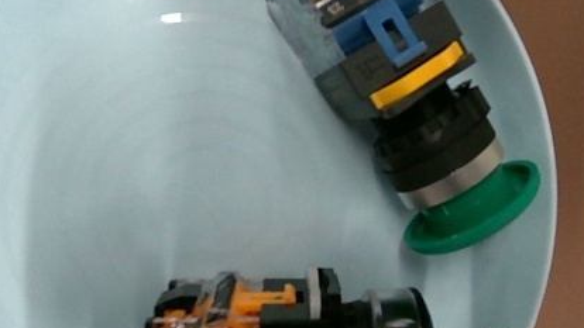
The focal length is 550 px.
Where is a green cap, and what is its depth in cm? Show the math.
Position in the image: (470, 218)
Endpoints: (411, 248), (539, 176)
Size in the image = sqrt((539 - 411)**2 + (248 - 176)**2) = 147 px
True size ~ 3.6 cm
Distance from the camera = focal length * true size / size in the image = 550 * 3.6 / 147 = 13.5 cm
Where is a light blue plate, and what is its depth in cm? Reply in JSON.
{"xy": [119, 131], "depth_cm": 14.2}
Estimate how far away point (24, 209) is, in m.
0.138
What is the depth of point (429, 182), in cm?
13.0
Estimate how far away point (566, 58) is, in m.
0.169
